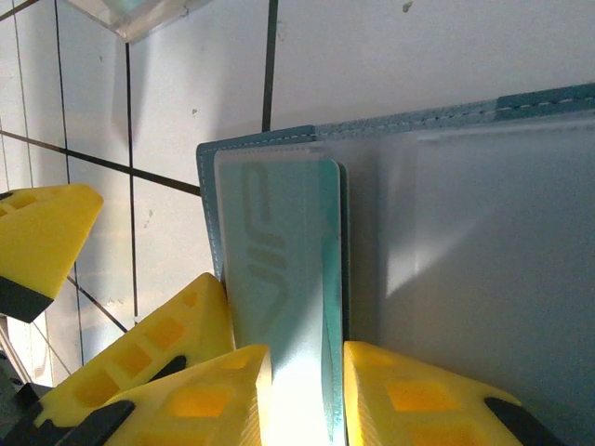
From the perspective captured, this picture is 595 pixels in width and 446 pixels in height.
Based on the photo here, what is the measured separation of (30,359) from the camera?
0.443 metres

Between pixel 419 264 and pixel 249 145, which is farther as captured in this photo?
pixel 249 145

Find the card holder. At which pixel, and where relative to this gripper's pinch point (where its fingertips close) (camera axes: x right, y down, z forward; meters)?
[465,233], offset (0.035, -0.033, -0.012)

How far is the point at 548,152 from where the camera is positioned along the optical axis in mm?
69

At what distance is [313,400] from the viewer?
0.355 ft

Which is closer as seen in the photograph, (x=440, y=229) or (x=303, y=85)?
(x=440, y=229)

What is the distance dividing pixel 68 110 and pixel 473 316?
0.265m

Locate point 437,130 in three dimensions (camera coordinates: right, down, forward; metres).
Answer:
(0.032, -0.022, 0.082)

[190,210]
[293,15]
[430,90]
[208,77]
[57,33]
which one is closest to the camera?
[430,90]

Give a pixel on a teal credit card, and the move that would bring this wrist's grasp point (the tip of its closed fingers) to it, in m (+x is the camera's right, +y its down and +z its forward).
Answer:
[280,261], offset (-0.007, -0.024, 0.013)

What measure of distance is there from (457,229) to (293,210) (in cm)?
4.1

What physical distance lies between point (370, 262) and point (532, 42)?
0.059m

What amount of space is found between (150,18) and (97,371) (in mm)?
138

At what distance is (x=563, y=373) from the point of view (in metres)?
0.071

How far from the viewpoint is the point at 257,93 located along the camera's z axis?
0.119 meters

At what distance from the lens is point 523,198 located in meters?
0.073

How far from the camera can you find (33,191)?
6.94 inches

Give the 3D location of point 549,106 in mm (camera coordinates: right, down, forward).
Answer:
(47, -22, 68)

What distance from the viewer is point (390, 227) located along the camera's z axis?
93 millimetres
